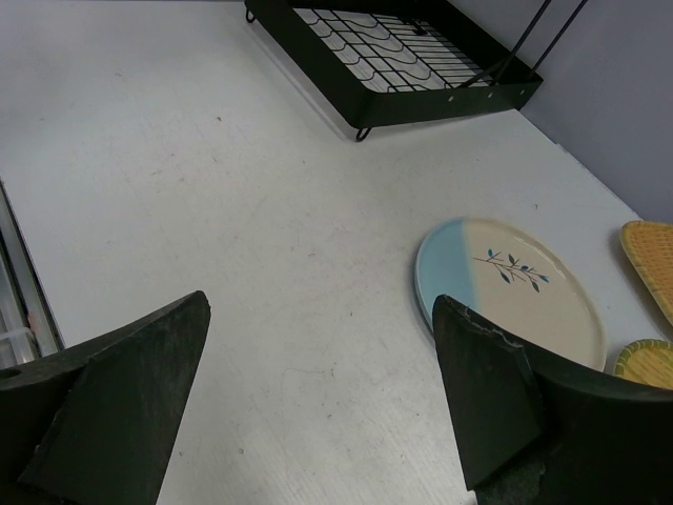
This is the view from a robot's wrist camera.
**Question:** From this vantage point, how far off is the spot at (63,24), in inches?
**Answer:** Roughly 18.6 inches

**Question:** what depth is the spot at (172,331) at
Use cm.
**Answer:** Roughly 11.7 centimetres

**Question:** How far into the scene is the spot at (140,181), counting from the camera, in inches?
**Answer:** Roughly 14.7 inches

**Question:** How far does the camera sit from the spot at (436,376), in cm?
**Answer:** Roughly 34.5 centimetres

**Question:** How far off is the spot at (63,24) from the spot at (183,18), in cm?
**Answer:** Roughly 14.6 centimetres

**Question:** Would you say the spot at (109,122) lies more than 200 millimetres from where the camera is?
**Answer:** Yes

